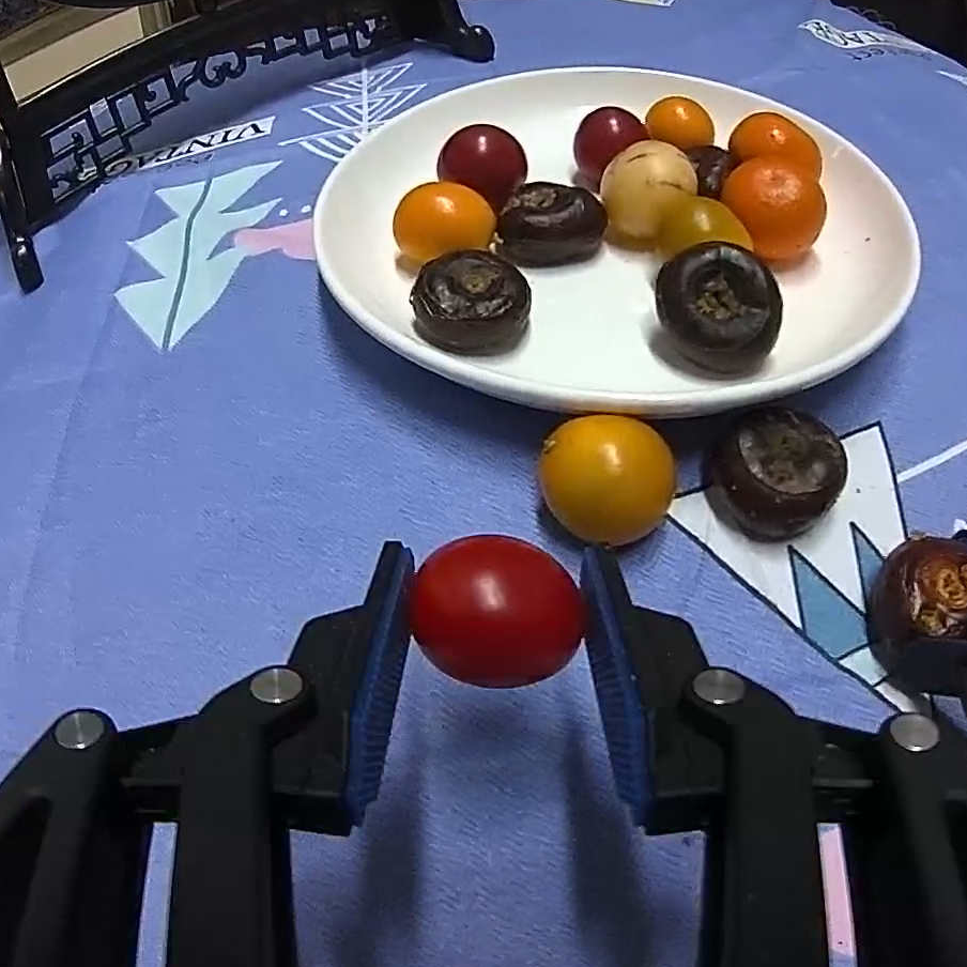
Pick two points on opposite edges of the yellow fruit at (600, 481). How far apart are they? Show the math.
Actual size ≈ 3.7 cm
Opposite edges: (538, 481), (676, 481)
Size in pixels = 676 - 538 = 138 px
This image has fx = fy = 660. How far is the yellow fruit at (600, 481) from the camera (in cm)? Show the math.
Distance from the camera = focal length · actual size / size in pixels = 660 · 3.7 / 138 = 17.7 cm
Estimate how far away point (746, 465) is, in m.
0.18
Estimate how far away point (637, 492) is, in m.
0.17
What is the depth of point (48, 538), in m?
0.20
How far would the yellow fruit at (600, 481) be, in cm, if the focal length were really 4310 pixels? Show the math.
Distance from the camera = focal length · actual size / size in pixels = 4310 · 3.7 / 138 = 115.6 cm
